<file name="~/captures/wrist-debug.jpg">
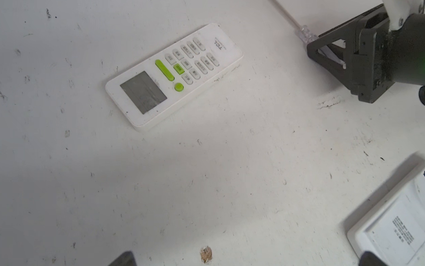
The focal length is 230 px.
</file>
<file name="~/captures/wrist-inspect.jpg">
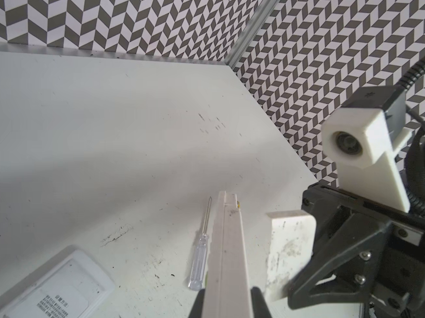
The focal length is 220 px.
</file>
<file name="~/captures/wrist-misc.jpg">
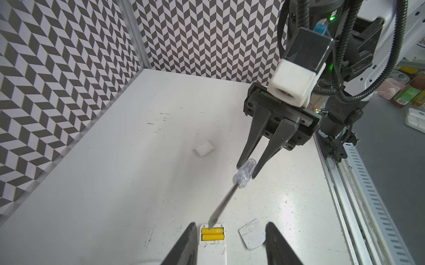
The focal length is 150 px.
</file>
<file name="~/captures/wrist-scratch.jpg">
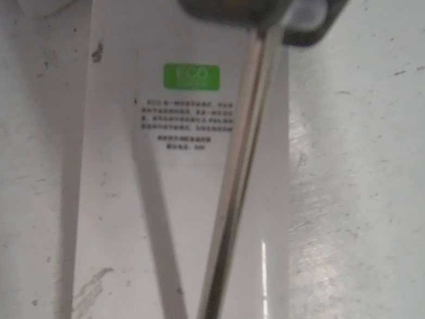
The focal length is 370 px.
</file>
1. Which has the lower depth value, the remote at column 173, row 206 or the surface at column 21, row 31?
Between the remote at column 173, row 206 and the surface at column 21, row 31, the one closer to the camera is the remote at column 173, row 206.
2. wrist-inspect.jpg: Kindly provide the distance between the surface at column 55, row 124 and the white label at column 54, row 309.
The distance separating the surface at column 55, row 124 and the white label at column 54, row 309 is roughly 210mm.
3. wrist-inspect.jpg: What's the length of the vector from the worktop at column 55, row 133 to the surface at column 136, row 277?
The estimated distance from the surface at column 136, row 277 to the worktop at column 55, row 133 is 201mm.
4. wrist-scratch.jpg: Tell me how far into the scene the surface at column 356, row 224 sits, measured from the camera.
The z-distance from the camera to the surface at column 356, row 224 is 115mm.
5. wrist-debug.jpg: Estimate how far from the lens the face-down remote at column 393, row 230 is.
The distance between the lens and the face-down remote at column 393, row 230 is 203mm.
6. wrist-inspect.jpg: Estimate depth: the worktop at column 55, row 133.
From where the picture was taken, the worktop at column 55, row 133 is about 291mm away.
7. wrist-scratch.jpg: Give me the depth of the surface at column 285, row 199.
The estimated depth of the surface at column 285, row 199 from the camera is 98mm.
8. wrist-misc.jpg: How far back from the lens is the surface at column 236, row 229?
The estimated depth of the surface at column 236, row 229 from the camera is 316mm.
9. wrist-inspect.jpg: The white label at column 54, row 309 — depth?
The white label at column 54, row 309 appears at a camera distance of 186mm.
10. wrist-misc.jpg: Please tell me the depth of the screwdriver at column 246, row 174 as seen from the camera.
The screwdriver at column 246, row 174 lies at roughly 179mm from the camera.
